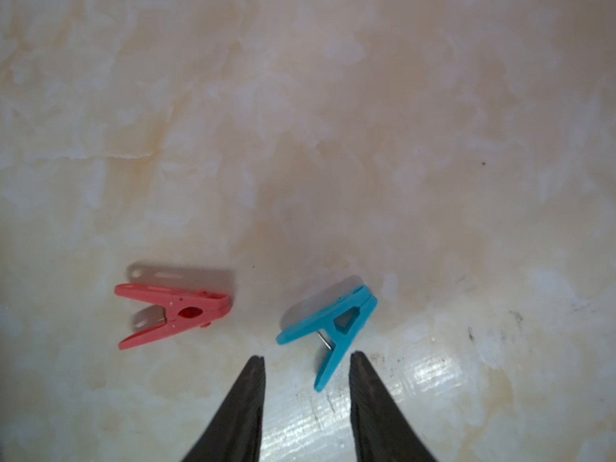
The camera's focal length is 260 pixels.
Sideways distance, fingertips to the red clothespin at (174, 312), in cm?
Left 6.6 cm

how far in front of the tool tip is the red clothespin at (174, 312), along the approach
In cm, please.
3.2 cm

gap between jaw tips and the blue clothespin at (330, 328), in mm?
30 mm

